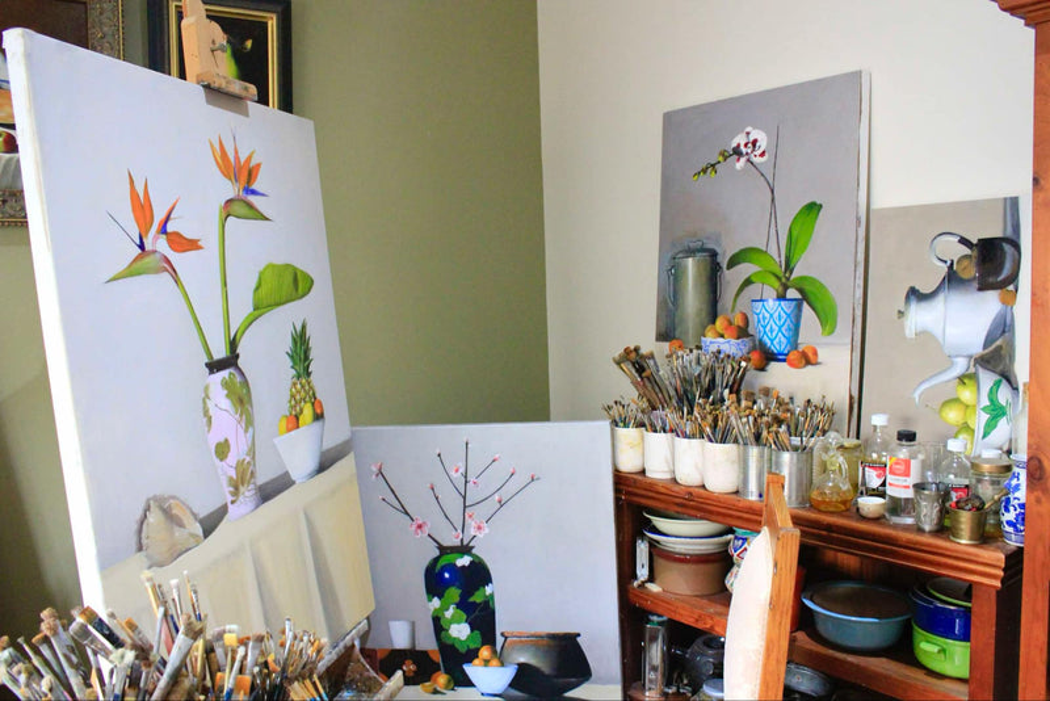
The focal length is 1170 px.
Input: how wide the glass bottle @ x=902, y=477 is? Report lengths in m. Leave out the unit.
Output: 0.07
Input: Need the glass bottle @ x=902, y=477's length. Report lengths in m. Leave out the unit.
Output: 0.18
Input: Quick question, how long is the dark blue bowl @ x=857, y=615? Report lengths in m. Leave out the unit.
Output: 0.21
